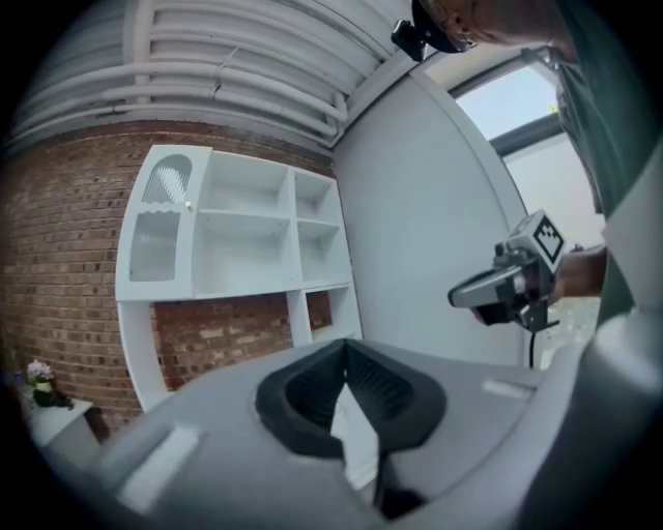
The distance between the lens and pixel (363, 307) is 123.4 centimetres.
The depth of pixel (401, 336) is 96.1 centimetres.
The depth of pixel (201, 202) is 51.8 centimetres.
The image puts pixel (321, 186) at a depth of 96.8 centimetres.
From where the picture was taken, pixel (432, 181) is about 78.6 centimetres away.
